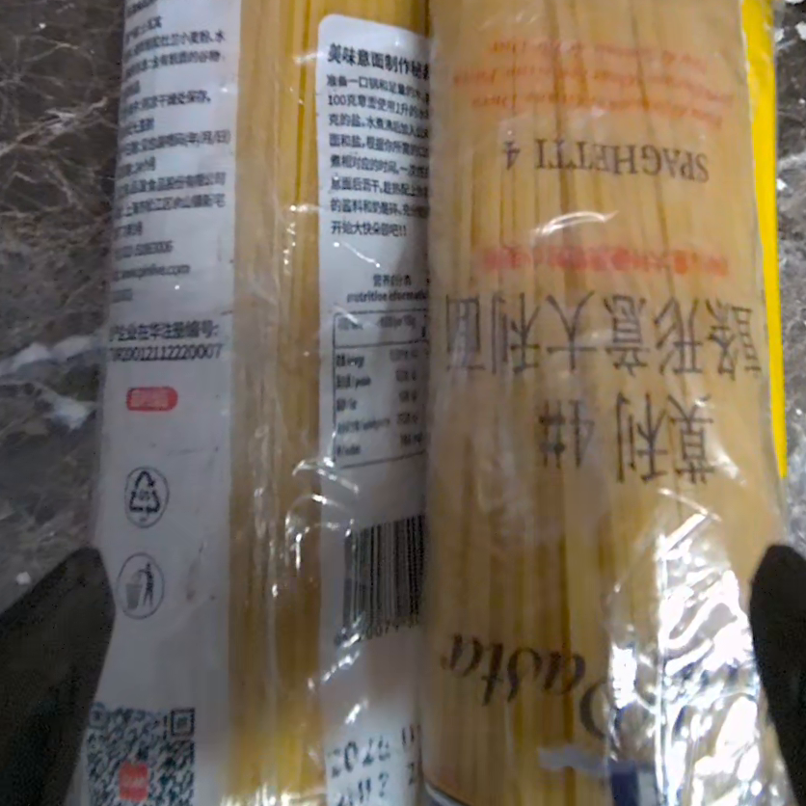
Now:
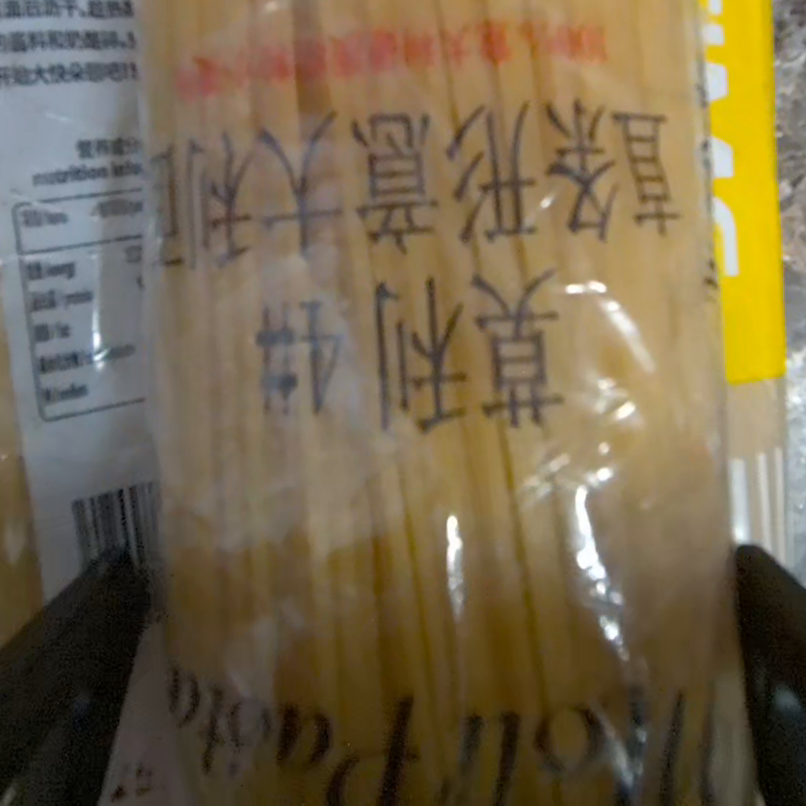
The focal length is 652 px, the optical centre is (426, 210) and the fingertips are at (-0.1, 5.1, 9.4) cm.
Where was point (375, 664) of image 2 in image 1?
[603, 628]
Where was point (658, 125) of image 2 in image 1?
[749, 314]
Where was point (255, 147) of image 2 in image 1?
[542, 305]
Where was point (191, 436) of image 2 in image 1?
[480, 481]
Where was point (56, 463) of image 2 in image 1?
[338, 500]
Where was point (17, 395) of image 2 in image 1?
[321, 448]
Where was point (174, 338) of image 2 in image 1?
[473, 416]
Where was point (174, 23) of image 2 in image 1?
[488, 222]
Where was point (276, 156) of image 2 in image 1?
[556, 312]
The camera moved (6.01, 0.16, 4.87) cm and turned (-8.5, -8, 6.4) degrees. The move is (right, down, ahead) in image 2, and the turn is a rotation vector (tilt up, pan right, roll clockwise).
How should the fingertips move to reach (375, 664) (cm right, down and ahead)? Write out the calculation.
Same point in image 1: (603, 628)
Lens distortion: small
With the camera's turn undone = (603, 628) rotated by (8.5, 8, -6.4) degrees = (727, 494)
Disparity in x = 727 - 375 = 352 px
Pixels from centre = 727 - 426 = 301 px
Depth = (focal length × move right - pixels from centre × move ahead) / disparity = (652 × 6.01 - 301 × 4.87) / 352 = (3918.52 - 1465.87) / 352 = 2452.65 / 352 = 7.0 cm
Right of the camera ≈ -0.5 cm
Down from the camera ≈ 4.5 cm
From the fingertips = (right, down, depth) - fingertips = (-0.5, 4.5, 7.0) - (-0.1, 5.1, 9.4) = (-0.4, -0.6, -2.4) cm
Between the fingers? maybe
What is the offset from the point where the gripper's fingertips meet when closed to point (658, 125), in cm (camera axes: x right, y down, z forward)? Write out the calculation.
Same point in image 1: (749, 314)
Lens distortion: small
With the camera's turn undone = (749, 314) rotated by (8.5, 8, -6.4) degrees = (873, 176)
Disparity in x = 873 - 658 = 215 px
Pixels from centre = 873 - 426 = 447 px
Depth = (focal length × move right - pixels from centre × move ahead) / disparity = (652 × 6.01 - 447 × 4.87) / 215 = (3918.52 - 2176.89) / 215 = 1741.63 / 215 = 8.1 cm
Right of the camera = (x - centre x) × depth / focal length = (658 - 426) × 8.1 / 652 = 2.9 cm
Down from the camera = (y - centre y) × depth / focal length = (125 - 210) × 8.1 / 652 = -1.1 cm
From the fingertips = (right, down, depth) - fingertips = (2.9, -1.1, 8.1) - (-0.1, 5.1, 9.4) = (3.0, -6.2, -1.3) cm
Between the fingers? no
